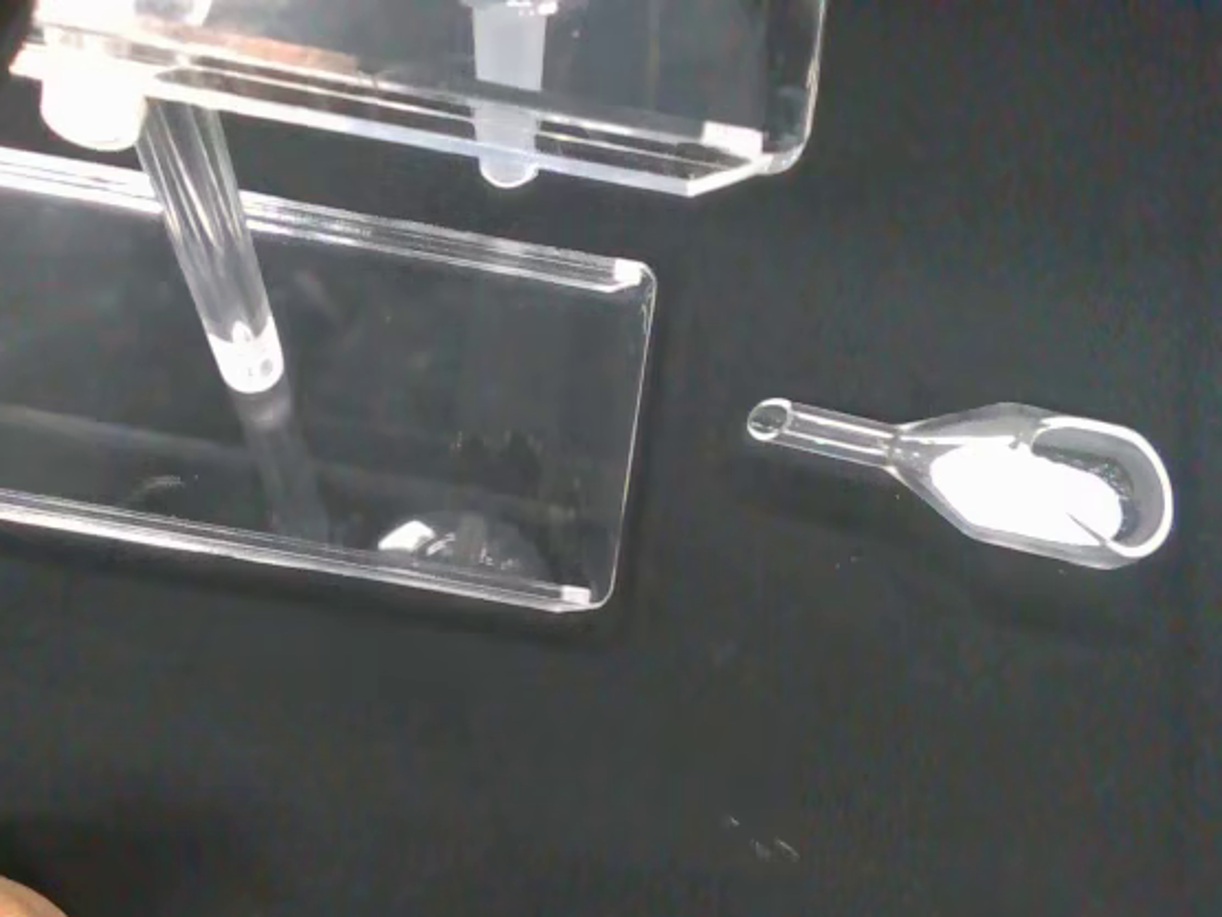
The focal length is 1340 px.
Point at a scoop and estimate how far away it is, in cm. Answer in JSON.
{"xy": [1016, 476], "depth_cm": 34.0}
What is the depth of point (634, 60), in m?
0.165
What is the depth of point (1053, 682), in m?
0.337
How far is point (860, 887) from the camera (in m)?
0.319
